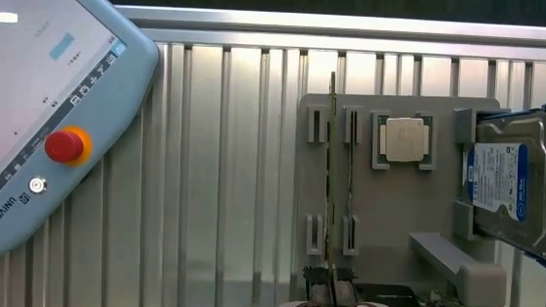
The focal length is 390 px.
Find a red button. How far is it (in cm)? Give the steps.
Pixel: (64, 144)
Endpoints: (64, 131), (64, 162)
Size in pixels = 162 - 131 = 31 px
True size ≈ 2.7 cm
Distance from the camera = focal length · true size / size in pixels = 390 · 2.7 / 31 = 34.0 cm
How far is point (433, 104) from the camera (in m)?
0.400
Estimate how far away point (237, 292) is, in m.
0.407
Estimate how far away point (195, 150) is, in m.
0.400
